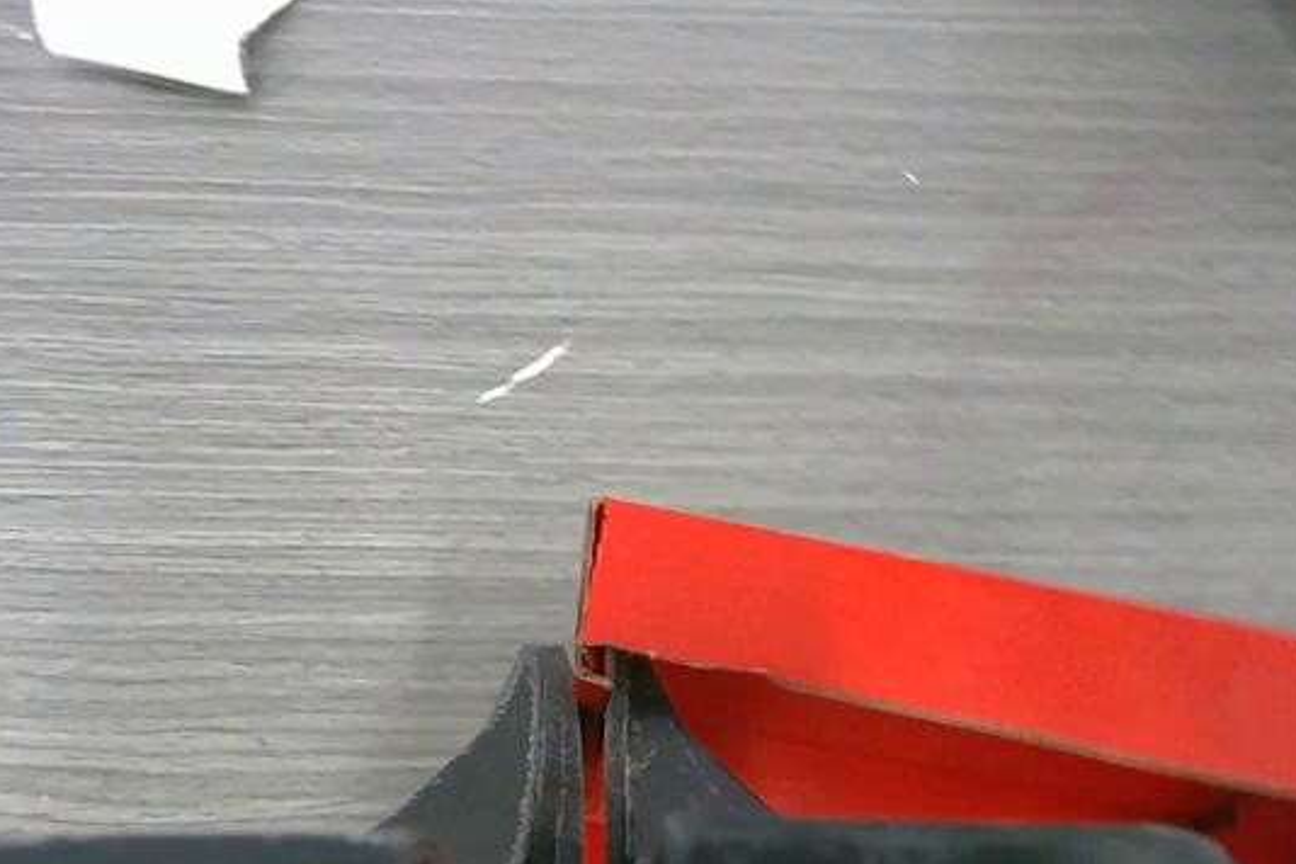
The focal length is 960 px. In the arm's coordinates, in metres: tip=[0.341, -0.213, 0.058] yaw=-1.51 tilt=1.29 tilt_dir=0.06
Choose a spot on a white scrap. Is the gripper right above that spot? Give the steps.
White scrap: pixel (178, 30)
Going straight down, the gripper lands at: (592, 684)
Offset right in the image ≈ -0.107 m
Offset up in the image ≈ 0.181 m
Image right, in the arm's axes = (cos(yaw), sin(yaw)) = (cos(-1.51), sin(-1.51)) = (0.061, -0.998)
Image up, in the arm's axes = (-sin(yaw), cos(yaw)) = (0.998, 0.061)
Move = offset right × image right + offset up × image up = -0.107 × (0.061, -0.998) + 0.181 × (0.998, 0.061) = (0.174, 0.118) m
Goal = tip + move = (0.341, -0.213) + (0.174, 0.118) = (0.515, -0.095) m
Length of the move = √(0.174² + 0.118²) = 0.210 m
Lined up (within 0.02 m)? 0.210 ≥ 0.02, so no
